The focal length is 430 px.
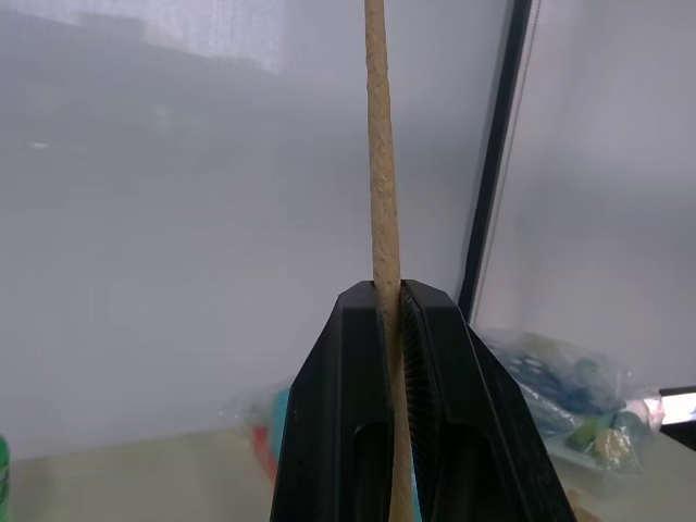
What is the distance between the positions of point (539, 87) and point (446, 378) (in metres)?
0.80

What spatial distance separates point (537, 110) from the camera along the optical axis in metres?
0.74

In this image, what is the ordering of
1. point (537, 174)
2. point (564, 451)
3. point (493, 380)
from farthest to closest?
point (537, 174)
point (564, 451)
point (493, 380)

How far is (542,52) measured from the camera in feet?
2.32

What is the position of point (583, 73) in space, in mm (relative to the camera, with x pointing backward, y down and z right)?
(-757, -338, 418)

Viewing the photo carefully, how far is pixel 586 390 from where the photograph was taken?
57.2cm

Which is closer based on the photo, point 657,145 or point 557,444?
point 557,444

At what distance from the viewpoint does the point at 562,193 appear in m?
0.79

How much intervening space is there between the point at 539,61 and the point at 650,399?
22.09 inches

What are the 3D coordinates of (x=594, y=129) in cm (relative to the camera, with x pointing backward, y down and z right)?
(-78.5, -24.5, 45.3)

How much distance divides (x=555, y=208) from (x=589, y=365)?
0.29 metres

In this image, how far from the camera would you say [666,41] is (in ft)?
2.54

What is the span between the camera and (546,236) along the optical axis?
2.616 ft

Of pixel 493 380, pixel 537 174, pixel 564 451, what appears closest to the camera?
pixel 493 380

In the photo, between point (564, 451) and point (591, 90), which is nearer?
point (564, 451)

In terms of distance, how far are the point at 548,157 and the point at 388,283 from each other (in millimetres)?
789

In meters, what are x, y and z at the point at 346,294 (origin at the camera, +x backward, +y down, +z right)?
(-0.085, 0.006, 0.000)

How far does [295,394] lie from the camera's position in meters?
0.07

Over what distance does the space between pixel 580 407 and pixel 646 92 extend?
611 mm

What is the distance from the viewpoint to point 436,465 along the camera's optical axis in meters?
0.06

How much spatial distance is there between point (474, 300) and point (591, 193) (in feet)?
1.02

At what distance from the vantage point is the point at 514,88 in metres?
0.73

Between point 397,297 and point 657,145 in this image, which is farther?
point 657,145
